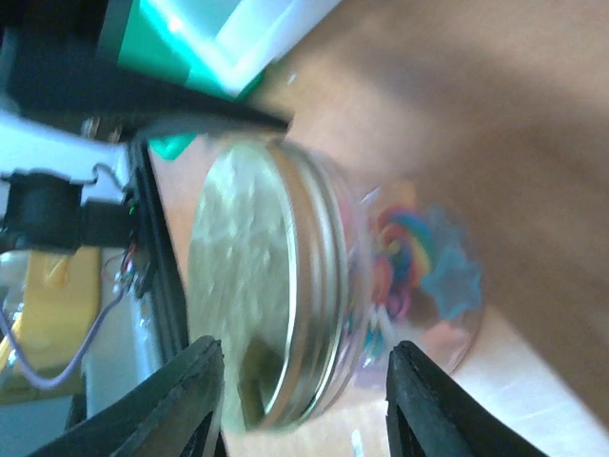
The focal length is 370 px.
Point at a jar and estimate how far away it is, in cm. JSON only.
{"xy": [307, 270], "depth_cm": 9.6}
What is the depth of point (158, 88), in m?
0.103
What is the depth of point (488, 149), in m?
0.119
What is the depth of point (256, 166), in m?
0.112
